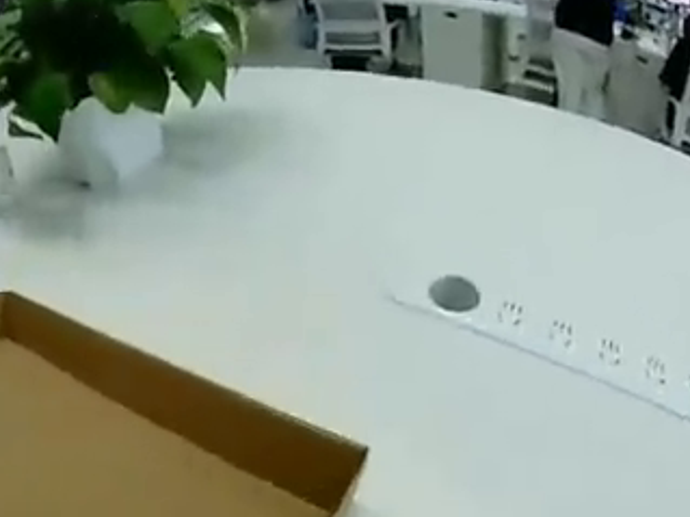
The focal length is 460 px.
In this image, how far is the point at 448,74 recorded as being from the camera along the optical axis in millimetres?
2783

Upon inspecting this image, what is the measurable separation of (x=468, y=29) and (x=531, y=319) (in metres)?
2.775

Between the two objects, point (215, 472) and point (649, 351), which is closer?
point (215, 472)

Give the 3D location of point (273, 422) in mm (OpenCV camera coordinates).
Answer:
(-33, 79, 208)

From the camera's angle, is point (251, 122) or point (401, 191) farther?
point (251, 122)

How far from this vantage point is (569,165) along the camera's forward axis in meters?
0.552

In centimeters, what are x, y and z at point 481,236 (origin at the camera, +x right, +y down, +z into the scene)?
(12.6, -2.2, 41.1)

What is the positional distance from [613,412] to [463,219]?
231 mm

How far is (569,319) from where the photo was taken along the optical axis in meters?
0.324

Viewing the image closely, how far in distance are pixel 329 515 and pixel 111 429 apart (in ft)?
0.430

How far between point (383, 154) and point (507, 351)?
0.324m

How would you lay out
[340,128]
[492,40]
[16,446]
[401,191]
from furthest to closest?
[492,40] > [340,128] > [401,191] > [16,446]

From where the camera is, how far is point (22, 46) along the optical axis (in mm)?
355

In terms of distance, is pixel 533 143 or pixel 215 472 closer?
pixel 215 472

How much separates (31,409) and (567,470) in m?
0.319

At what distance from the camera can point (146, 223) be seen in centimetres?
44.5

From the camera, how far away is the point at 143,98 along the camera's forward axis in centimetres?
45.1

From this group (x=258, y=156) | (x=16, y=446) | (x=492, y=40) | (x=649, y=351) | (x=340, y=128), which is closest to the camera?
(x=16, y=446)

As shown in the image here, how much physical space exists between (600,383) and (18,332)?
0.422 meters

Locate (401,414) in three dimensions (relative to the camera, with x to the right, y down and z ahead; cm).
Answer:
(3.6, 9.1, 26.0)

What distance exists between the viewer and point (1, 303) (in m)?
0.276

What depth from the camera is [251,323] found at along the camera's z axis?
0.323 metres

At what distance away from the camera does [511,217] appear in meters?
0.438
